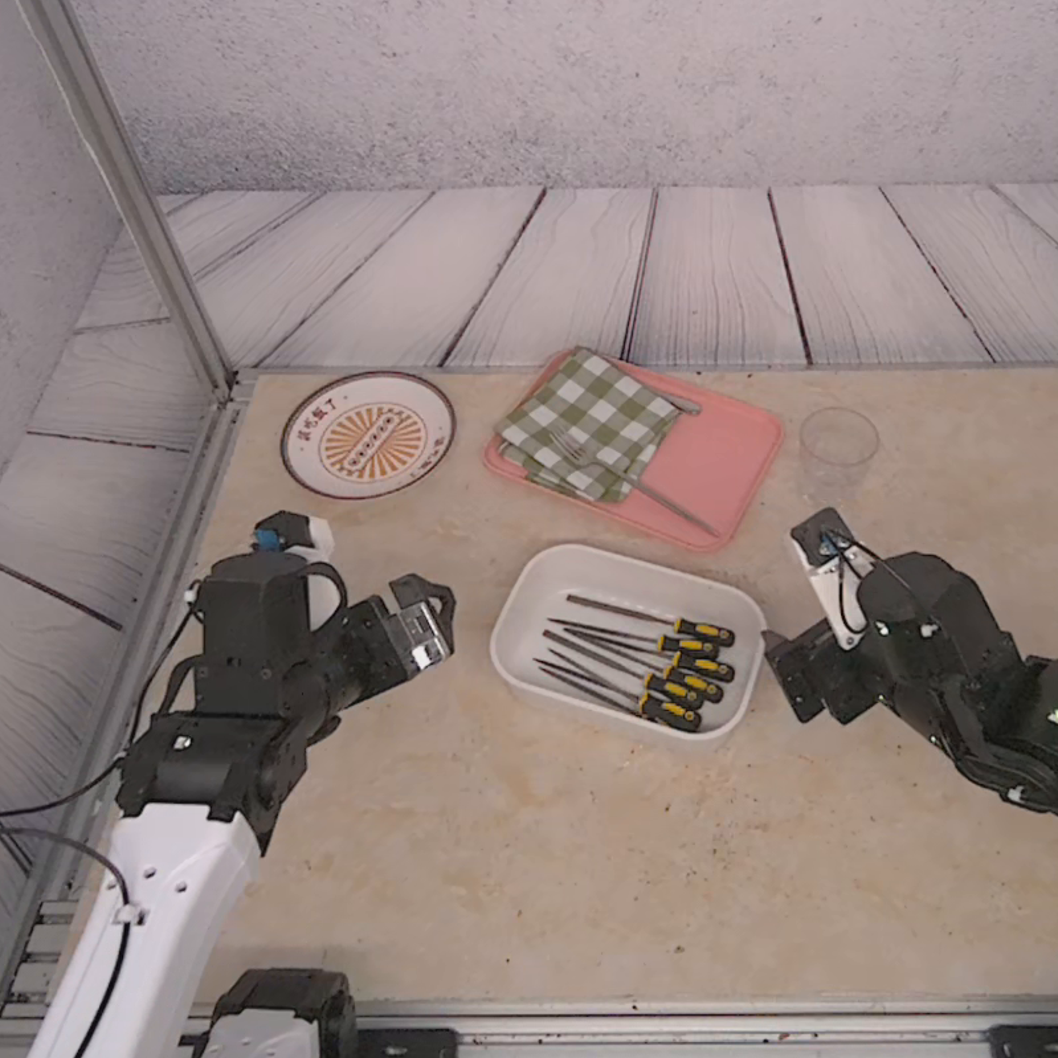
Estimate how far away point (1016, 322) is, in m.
1.22
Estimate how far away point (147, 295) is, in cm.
112.7
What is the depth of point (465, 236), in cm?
112.7
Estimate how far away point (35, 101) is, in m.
0.91
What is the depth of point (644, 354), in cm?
125.6
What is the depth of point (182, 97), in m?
1.00
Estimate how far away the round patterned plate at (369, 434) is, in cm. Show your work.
Physical span ≈ 20.2 cm
Endpoints: (282, 434), (456, 434)
Span in the image = 456 − 282 = 174 px
Focal length ≈ 1000 px
Distance from the camera = focal length × physical span / span in the image = 1000 × 20.2 / 174 = 116.1 cm
